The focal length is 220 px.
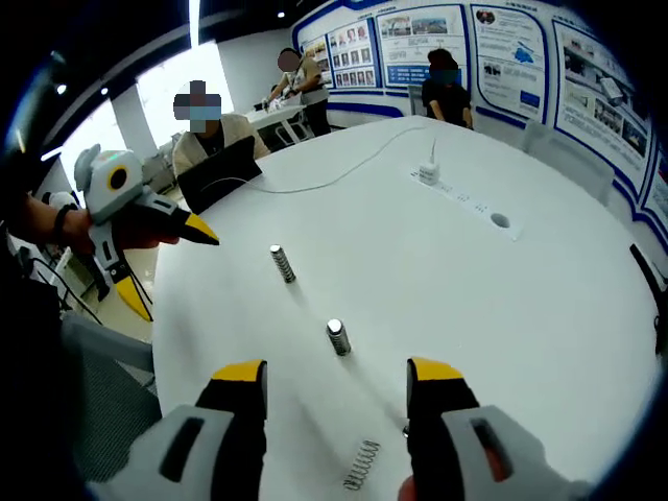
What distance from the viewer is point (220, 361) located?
214mm

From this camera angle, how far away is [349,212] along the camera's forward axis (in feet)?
1.21

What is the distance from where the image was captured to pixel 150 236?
19.7 cm

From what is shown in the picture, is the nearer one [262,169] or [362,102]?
[262,169]

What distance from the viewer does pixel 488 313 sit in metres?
0.21

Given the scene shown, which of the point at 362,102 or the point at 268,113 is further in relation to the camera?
the point at 362,102

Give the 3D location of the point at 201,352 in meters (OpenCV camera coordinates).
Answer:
(-0.174, 0.119, 0.223)

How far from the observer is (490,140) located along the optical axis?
2.010 ft

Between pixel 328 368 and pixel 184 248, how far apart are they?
15.41 inches

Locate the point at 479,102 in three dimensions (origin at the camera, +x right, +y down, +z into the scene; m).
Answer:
(1.280, -1.413, 1.296)

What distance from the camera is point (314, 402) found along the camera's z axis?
0.18 m

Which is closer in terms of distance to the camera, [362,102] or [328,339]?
[328,339]

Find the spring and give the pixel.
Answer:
[360, 463]

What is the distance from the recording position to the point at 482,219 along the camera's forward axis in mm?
313

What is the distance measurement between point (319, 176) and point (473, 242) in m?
0.36

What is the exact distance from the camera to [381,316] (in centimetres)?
23.1

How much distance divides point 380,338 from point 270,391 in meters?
0.13

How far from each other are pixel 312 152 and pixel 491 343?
64.5cm
